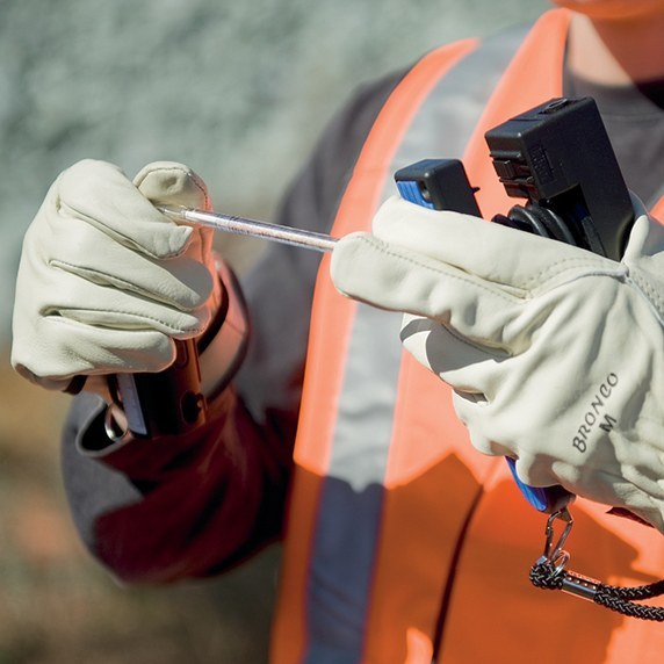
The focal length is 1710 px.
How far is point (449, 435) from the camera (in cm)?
88.2
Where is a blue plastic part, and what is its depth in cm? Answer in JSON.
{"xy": [528, 491], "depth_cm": 77.6}
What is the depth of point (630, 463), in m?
0.732
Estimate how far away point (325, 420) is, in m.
0.941
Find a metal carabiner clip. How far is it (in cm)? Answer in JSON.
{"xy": [561, 560], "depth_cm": 80.4}
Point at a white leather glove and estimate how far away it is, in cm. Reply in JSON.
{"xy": [112, 274], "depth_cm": 79.9}
